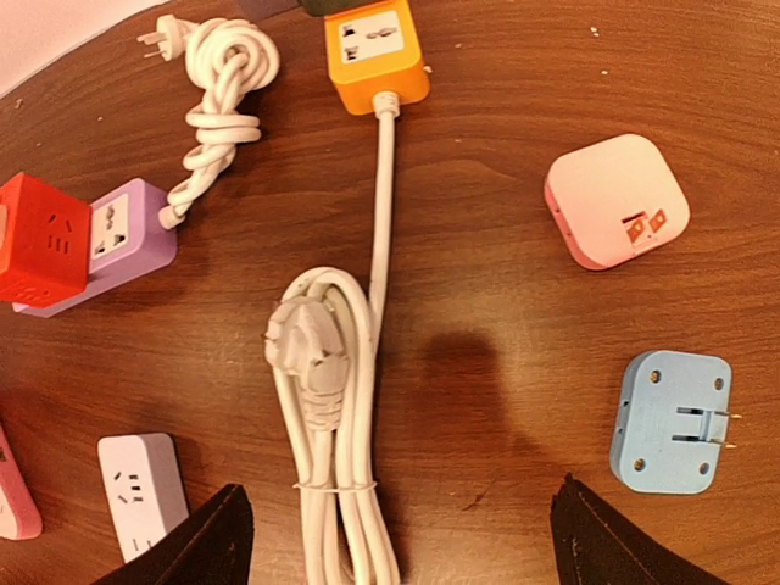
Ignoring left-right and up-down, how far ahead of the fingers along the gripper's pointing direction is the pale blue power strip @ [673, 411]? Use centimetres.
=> Around 5.4cm to go.
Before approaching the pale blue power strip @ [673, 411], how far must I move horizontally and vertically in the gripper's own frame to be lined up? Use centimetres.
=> Move the gripper 12.2cm to the right and 2.3cm down.
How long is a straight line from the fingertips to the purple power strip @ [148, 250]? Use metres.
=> approx 0.199m
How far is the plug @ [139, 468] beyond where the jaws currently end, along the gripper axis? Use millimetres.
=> Looks like 62mm.
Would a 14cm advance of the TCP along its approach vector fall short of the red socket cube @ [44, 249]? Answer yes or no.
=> no
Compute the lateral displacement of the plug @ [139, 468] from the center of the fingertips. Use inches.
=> Probably 5.5in to the left.
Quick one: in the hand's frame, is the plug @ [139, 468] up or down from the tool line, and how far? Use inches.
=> The gripper's vertical error to the plug @ [139, 468], expressed in its own frame, is 2.9in down.
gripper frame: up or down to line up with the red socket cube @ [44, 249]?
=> For pointing at the red socket cube @ [44, 249], the required vertical shift in the gripper frame is up.
